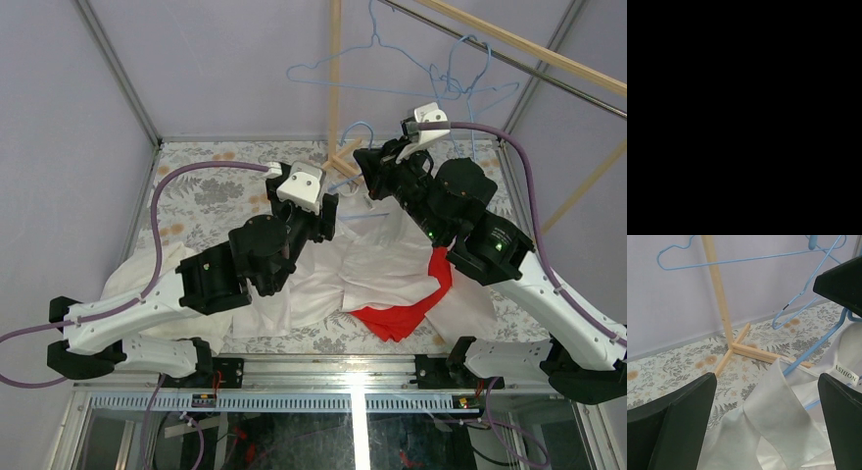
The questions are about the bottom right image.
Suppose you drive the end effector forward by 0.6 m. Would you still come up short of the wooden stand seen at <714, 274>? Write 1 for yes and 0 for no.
0
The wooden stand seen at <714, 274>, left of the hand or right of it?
left
